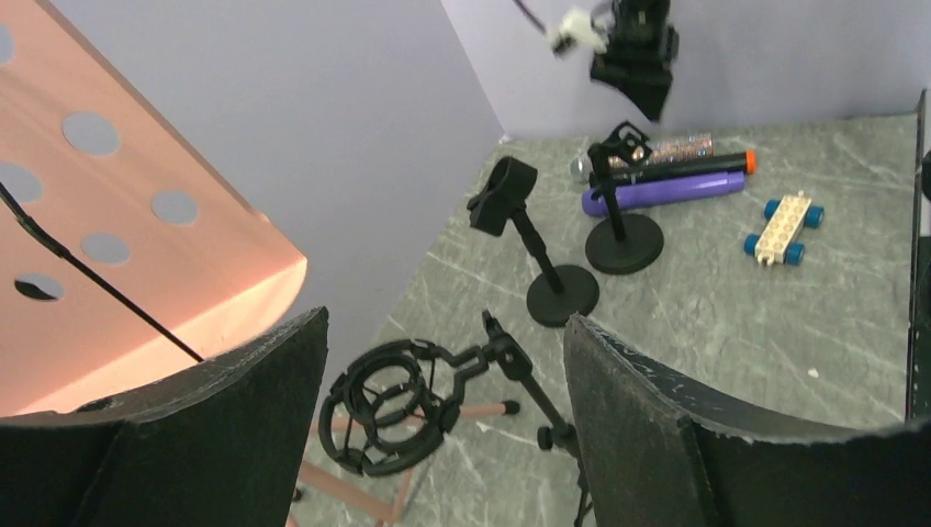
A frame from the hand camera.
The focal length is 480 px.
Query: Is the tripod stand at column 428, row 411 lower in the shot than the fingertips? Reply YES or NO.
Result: YES
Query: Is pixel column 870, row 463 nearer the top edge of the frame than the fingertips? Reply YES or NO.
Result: NO
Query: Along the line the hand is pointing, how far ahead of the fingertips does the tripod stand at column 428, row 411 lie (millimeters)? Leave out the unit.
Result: 38
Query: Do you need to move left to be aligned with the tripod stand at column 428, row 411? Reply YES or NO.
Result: YES
